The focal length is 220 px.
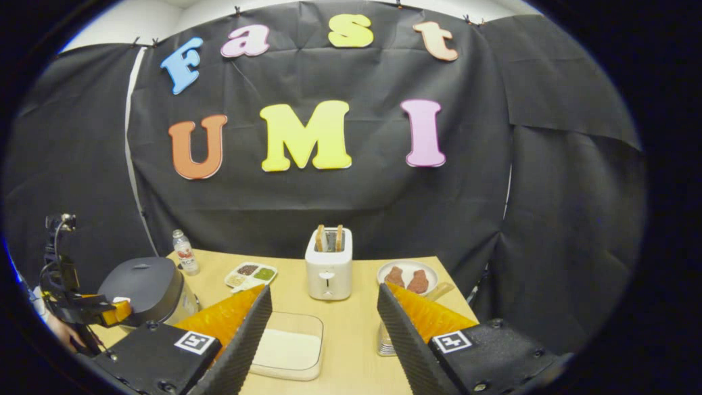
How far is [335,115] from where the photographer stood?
2.713 ft

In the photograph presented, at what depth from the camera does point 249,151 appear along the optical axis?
2.654 feet

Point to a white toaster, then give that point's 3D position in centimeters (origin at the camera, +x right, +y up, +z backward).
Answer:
(329,264), at (-5.3, -19.2, -52.9)

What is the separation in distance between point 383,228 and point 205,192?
801 millimetres

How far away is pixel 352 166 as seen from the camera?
2.832 feet

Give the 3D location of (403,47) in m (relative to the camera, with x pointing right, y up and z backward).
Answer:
(0.280, 0.794, -0.767)

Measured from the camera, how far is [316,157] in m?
0.852

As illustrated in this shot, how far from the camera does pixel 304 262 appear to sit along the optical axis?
0.782m

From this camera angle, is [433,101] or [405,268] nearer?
[405,268]

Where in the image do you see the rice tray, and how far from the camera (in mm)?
(289, 348), 351 mm

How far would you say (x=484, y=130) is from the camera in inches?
32.83

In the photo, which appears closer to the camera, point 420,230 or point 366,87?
point 366,87

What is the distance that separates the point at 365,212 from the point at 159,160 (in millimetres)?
1024

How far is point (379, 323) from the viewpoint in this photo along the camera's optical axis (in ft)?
1.551

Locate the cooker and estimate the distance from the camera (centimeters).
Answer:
(147,289), 26.0 centimeters

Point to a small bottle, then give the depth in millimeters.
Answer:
(184,252), 563 millimeters

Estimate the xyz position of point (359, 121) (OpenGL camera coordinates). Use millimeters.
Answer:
(42, 349, -836)

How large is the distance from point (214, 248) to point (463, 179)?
3.955ft

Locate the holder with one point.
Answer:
(385, 341)

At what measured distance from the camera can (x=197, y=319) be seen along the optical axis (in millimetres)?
72

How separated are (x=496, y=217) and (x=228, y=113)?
4.419 ft

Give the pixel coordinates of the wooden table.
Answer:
(353, 389)
